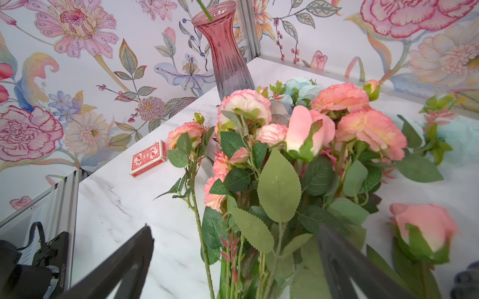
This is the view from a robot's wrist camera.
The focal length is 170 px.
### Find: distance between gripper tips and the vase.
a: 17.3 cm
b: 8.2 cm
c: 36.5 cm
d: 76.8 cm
c

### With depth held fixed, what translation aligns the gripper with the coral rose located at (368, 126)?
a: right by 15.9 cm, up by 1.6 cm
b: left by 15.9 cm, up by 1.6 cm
a

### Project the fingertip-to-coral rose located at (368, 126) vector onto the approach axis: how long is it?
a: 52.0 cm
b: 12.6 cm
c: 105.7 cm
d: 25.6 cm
b

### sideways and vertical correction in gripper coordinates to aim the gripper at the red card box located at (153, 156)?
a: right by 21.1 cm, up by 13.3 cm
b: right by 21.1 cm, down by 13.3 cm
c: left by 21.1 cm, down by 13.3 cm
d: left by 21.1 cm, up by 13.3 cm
c

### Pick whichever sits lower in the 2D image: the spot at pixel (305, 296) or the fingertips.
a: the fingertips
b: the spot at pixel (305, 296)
b

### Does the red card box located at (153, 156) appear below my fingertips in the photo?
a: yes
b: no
b

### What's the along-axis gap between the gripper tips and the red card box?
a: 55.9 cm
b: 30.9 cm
b

